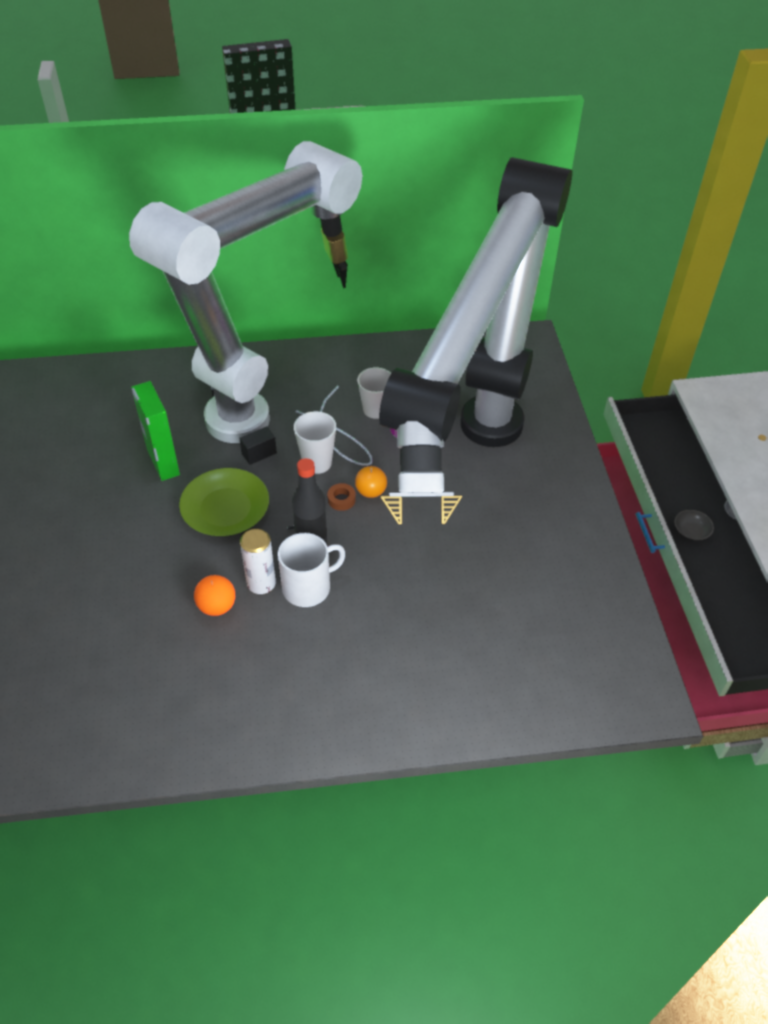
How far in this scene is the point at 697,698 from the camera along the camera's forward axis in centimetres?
224.0

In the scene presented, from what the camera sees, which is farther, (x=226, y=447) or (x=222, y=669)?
(x=226, y=447)

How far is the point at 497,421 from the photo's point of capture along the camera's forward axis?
2.025m

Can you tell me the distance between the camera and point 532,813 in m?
2.247

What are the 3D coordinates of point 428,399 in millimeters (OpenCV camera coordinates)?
(73, -184, 1596)

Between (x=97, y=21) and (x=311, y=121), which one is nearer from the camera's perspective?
(x=311, y=121)

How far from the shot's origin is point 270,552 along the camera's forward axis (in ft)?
5.688

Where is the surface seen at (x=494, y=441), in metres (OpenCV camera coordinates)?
(0.229, -0.146, 2.031)

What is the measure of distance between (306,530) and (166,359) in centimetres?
66.4

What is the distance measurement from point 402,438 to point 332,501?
1.129ft

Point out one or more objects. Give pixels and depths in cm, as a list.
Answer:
- plate [224, 502]: 193.9 cm

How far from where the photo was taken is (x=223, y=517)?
6.282ft

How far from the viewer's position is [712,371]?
3215 mm

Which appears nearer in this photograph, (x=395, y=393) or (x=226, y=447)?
(x=395, y=393)

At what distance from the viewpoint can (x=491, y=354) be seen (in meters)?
1.916

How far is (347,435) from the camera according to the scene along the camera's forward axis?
2.061 metres

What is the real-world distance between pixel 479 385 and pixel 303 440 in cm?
36.8

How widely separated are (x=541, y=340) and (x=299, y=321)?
571 mm
